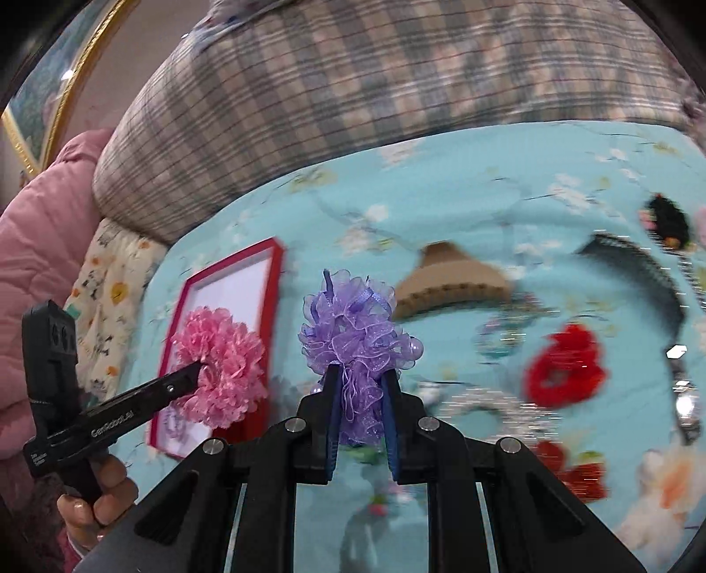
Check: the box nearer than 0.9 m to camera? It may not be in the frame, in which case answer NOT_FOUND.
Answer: Yes
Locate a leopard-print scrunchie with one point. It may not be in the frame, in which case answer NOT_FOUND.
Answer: NOT_FOUND
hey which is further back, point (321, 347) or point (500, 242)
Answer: point (500, 242)
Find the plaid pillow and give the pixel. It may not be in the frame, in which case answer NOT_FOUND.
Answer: (397, 79)
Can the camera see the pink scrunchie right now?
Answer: Yes
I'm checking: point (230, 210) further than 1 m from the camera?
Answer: No
